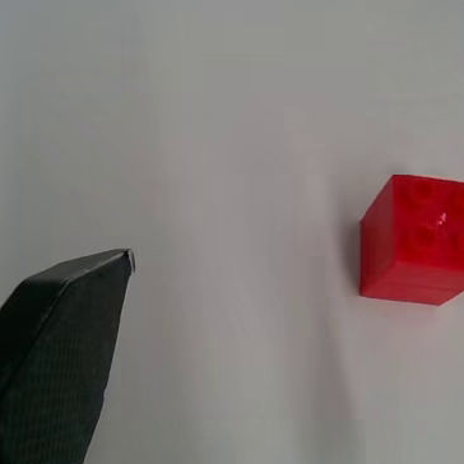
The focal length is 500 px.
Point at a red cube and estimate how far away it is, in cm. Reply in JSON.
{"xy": [425, 240], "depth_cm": 14.8}
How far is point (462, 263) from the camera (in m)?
0.147
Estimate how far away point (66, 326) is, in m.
0.069
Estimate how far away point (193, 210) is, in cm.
18.3
